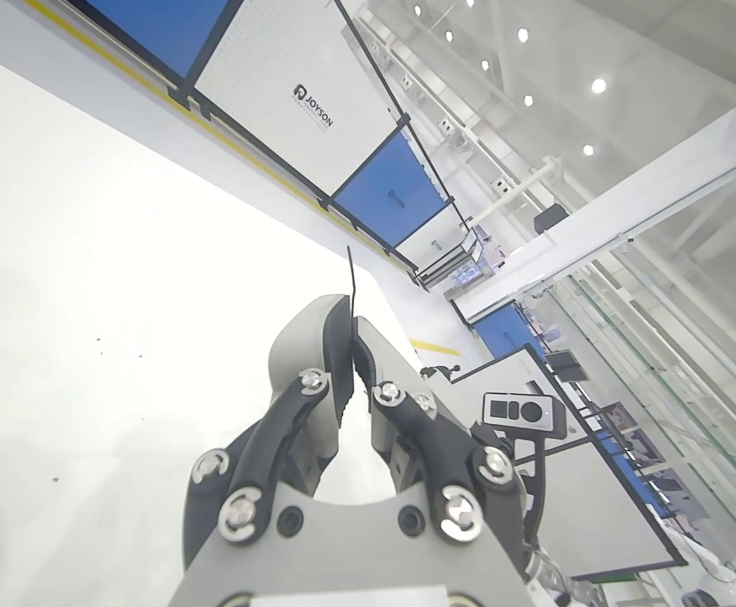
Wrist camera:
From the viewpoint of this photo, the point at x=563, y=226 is 10.6 ft away.
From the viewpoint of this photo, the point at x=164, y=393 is 0.7 ft away.
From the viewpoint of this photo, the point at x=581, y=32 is 10.5 ft away.
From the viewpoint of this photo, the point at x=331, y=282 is 1.9 ft away.
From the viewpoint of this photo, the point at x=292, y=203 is 7.2 ft away.
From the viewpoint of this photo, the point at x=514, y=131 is 15.5 ft away.
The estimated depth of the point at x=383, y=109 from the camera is 7.2 ft.
